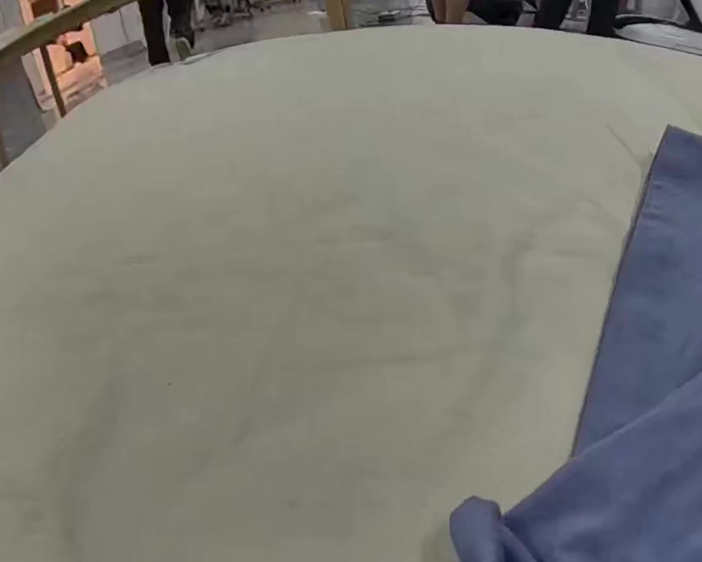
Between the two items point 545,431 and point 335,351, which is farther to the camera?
point 335,351

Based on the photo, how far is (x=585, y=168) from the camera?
0.285 metres

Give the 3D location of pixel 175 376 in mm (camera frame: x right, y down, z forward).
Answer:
(-76, 36, 191)

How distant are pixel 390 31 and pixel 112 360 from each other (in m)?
0.800

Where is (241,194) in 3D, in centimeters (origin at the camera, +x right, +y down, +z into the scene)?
(-7.5, -6.0, 31.7)

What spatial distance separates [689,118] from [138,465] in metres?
0.522

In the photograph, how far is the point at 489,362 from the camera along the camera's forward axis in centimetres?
16.6

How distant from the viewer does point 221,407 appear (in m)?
0.172

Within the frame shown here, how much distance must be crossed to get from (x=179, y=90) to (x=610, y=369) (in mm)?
731

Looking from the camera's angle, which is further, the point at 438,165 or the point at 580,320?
the point at 438,165

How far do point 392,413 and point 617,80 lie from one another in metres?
0.527

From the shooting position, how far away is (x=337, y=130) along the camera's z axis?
0.387 m

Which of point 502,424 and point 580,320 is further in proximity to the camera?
point 580,320

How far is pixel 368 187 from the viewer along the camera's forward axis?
291 mm

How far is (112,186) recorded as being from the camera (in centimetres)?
40.9

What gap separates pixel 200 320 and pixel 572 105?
14.61 inches

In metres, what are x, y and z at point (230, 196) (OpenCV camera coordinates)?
(-0.084, -0.060, 0.319)

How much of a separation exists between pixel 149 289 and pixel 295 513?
16.5cm

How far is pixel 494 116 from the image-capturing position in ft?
1.229

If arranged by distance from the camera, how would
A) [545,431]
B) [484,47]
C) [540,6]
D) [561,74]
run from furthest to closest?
[540,6]
[484,47]
[561,74]
[545,431]

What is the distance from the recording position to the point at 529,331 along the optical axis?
0.576 feet

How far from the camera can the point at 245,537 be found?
12.9 centimetres

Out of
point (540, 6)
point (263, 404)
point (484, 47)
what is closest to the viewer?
point (263, 404)
